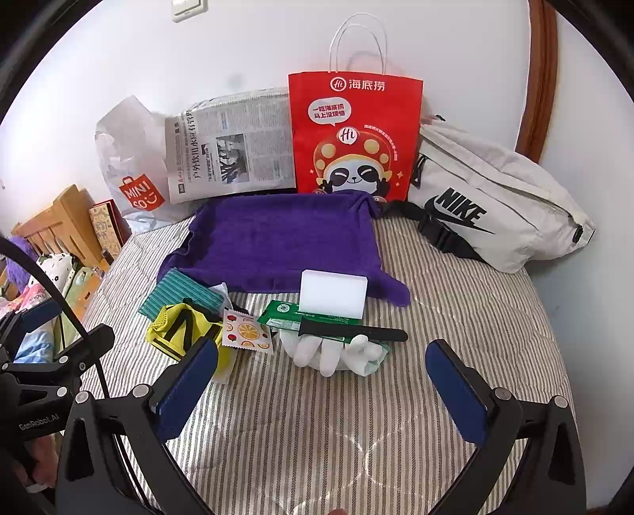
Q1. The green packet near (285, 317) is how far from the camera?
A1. I'd estimate 31.0 centimetres.

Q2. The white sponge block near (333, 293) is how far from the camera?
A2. I'd estimate 29.7 centimetres.

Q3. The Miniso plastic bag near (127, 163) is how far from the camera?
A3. I'd estimate 31.4 centimetres.

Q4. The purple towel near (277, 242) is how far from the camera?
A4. I'd estimate 42.2 centimetres.

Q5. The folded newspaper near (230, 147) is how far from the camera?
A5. I'd estimate 41.2 centimetres.

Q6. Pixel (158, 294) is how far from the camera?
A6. I'd estimate 29.7 centimetres.

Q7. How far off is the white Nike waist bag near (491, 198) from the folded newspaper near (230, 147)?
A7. ~48.7 centimetres

